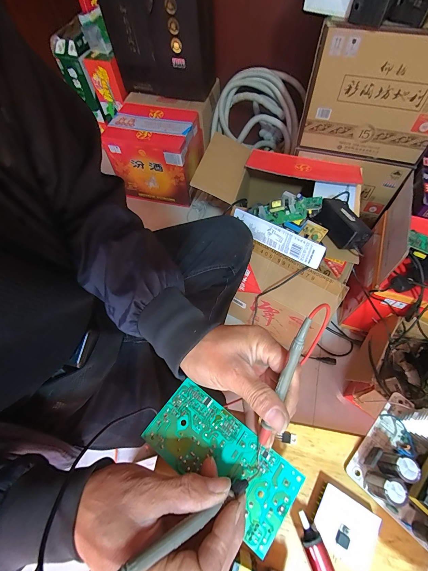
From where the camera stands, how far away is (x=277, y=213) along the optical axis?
637 mm

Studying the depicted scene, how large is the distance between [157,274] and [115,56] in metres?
1.19

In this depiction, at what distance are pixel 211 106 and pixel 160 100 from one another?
0.696 ft

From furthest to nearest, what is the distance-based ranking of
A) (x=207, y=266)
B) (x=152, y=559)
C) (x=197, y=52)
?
(x=197, y=52) → (x=207, y=266) → (x=152, y=559)

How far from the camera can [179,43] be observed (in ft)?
3.08

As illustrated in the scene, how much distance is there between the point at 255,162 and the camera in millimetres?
904

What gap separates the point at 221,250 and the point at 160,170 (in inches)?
26.47

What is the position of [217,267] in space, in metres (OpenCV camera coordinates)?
(0.010, -0.038, 0.579)

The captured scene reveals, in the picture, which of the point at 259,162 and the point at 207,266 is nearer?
the point at 207,266

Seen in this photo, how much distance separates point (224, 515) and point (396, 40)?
0.94 metres

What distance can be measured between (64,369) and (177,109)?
3.565 ft

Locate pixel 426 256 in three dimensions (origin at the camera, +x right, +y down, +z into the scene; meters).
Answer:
(0.534, -0.072, 0.646)

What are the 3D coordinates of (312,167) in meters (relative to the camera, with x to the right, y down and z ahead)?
(0.345, -0.409, 0.921)

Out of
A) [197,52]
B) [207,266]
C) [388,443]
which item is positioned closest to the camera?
[388,443]

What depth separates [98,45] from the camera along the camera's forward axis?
1.03 metres

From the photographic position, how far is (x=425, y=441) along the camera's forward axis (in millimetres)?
269

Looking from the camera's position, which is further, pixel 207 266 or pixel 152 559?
pixel 207 266

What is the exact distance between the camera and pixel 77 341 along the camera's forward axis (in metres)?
0.36

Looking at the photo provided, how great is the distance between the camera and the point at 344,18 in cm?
60.7

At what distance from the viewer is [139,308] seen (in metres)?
0.28

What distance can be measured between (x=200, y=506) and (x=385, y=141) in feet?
3.31

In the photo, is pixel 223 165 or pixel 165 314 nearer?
pixel 165 314

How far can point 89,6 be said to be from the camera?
3.629 feet
